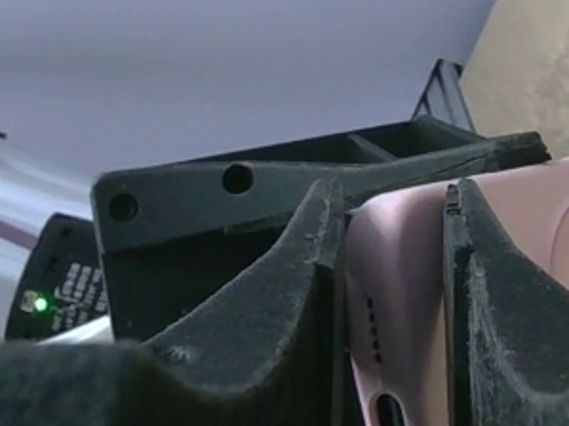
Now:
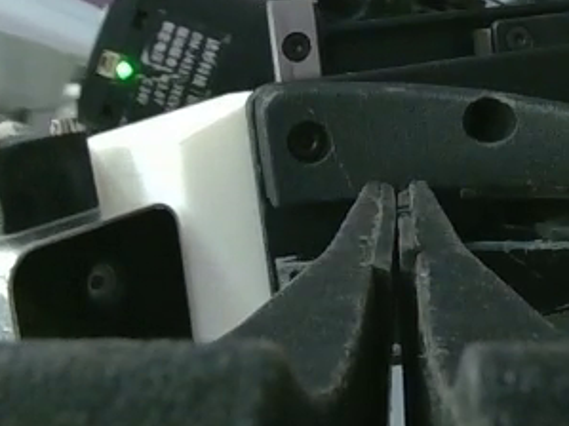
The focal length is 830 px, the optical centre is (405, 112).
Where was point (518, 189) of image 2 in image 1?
moved
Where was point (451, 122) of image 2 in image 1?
moved
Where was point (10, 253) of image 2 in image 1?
out of view
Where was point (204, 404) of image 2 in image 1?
on the gripper
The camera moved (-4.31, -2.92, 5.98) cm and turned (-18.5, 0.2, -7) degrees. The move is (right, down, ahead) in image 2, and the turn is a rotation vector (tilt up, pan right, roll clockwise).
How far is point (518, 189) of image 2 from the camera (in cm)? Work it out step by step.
Same point in image 1: it moved, so can't triangulate
Depth: about 14.1 cm
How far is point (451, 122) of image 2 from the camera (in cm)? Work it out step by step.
Same point in image 1: it moved, so can't triangulate
Depth: about 14.3 cm
